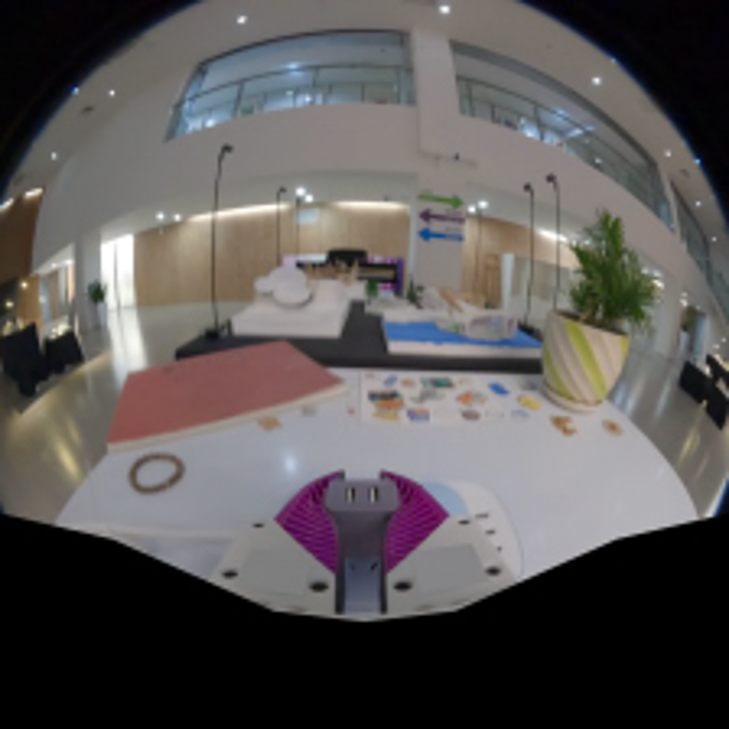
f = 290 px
The range from the camera to the surface at (245, 349) is 58cm.
Relative to the camera, the surface at (271, 268) sits at a depth of 514cm.
Looking at the surface at (486, 275) and the surface at (157, 353), the one further back is the surface at (486, 275).
The image puts the surface at (193, 392) at a depth of 40cm.
In this photo, of the surface at (470, 255) and the surface at (187, 424), the one closer to the camera is the surface at (187, 424).
The surface at (157, 353) and the surface at (245, 349) are 334cm apart.
Measured in 3D, the distance from the surface at (486, 275) to the surface at (271, 268) is 422cm.
